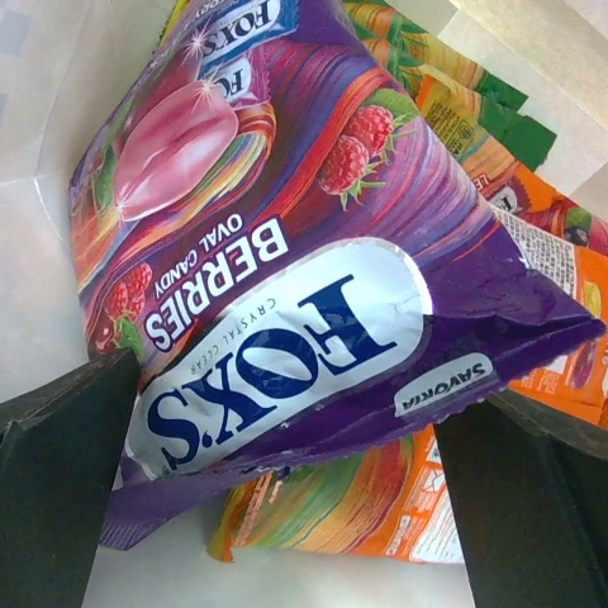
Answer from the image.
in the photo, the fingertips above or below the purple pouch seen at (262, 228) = below
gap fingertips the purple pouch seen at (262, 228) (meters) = 0.051
